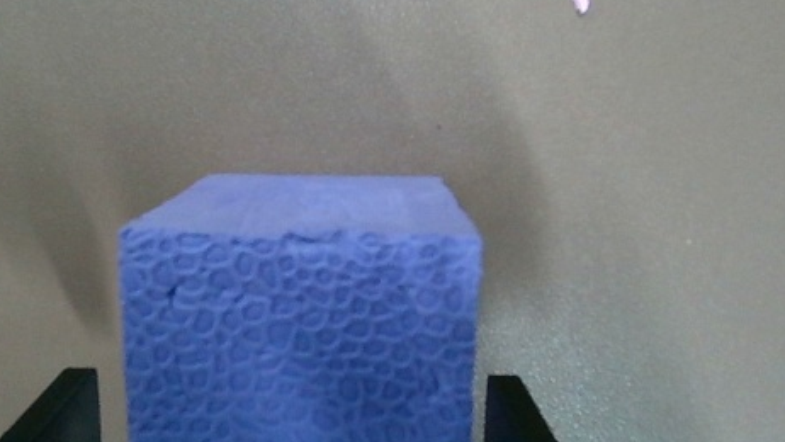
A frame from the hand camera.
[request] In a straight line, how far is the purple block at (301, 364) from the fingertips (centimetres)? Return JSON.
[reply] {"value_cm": 6.3}
